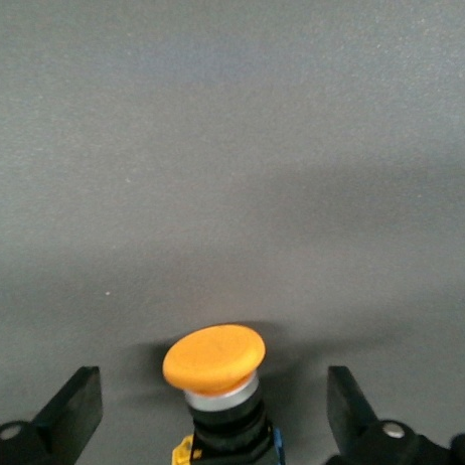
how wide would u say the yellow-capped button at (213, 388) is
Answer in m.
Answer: Roughly 0.040 m
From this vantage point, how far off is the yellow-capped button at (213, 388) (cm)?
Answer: Roughly 13.9 cm
